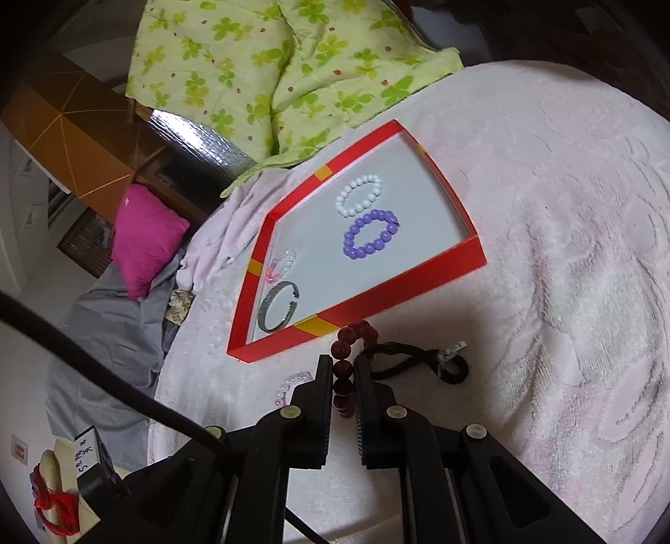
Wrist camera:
Question: What's the depth to the spot at (364, 93) (metres)? Leave out the unit.
Answer: 0.525

Question: Estimate how far the spot at (534, 357) lies from the spot at (293, 168) in the physical scene. Answer in metres. Leave out the unit.
Answer: 0.623

Question: So which is further, the spot at (279, 282) or the spot at (424, 170)?
Answer: spot at (279, 282)

Question: Find the depth of the spot at (293, 168). Answer in metres. Leave out the unit.
Answer: 0.574

